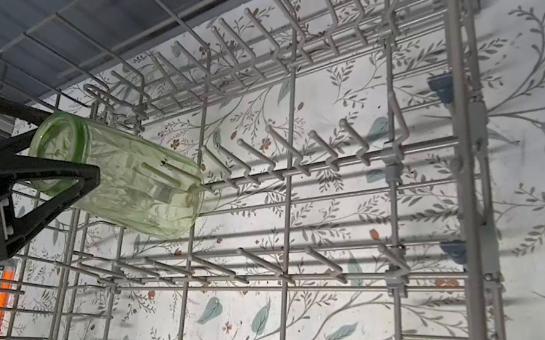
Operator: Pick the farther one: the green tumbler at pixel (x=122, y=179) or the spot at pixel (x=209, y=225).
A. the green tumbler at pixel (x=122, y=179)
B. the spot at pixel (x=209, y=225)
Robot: B
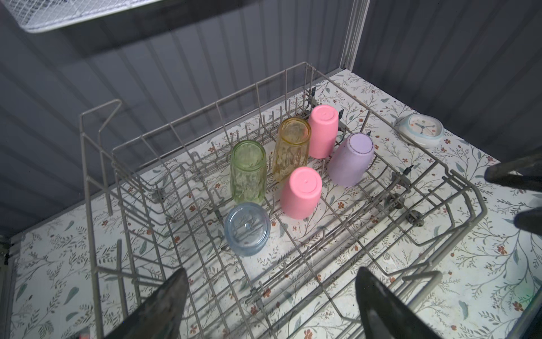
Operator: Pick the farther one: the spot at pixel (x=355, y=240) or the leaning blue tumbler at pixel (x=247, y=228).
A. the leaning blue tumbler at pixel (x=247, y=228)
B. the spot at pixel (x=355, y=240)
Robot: B
